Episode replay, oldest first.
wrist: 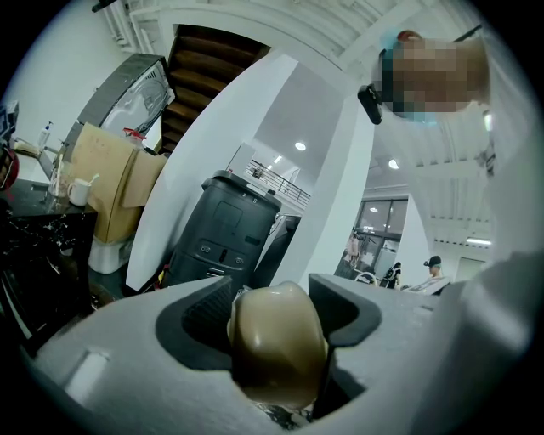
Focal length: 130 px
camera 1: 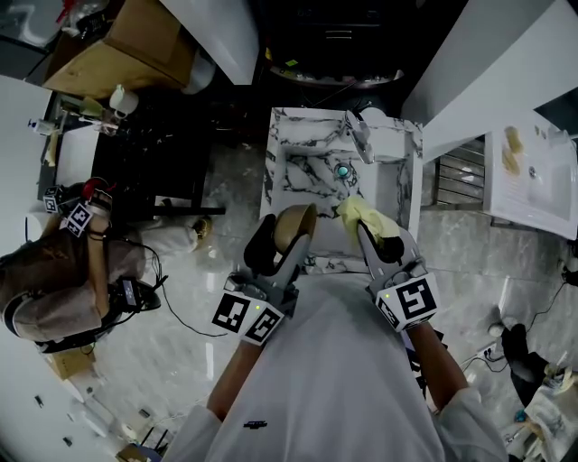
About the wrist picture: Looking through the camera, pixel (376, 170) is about 4.5 m away.
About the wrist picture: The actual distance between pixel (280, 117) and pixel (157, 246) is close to 5.1 m.
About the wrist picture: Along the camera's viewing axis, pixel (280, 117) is 4.0 m out.
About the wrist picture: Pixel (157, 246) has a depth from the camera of 0.7 m.
